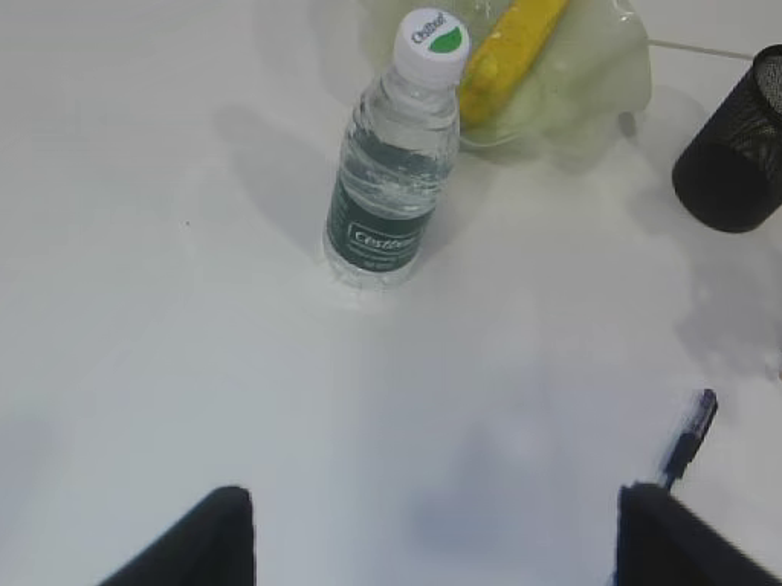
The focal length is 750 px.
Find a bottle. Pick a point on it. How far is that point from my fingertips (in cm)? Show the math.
Where the fingertips would meet: pixel (437, 539), depth ≈ 12.0 cm
Bottle: pixel (400, 144), depth ≈ 35.8 cm
Ahead = object depth - fingertip depth = 35.8 - 12.0 = 23.8 cm
Right of the fingertips ≈ -1.3 cm
Down from the fingertips ≈ -12.6 cm
Straight-line distance = sqrt(ahead^2 + right^2 + down^2) = sqrt(23.8^2 + (-1.3)^2 + (-12.6)^2) = 27.0 cm
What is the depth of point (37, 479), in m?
0.371
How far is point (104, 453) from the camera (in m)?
0.384
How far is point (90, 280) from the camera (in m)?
0.422
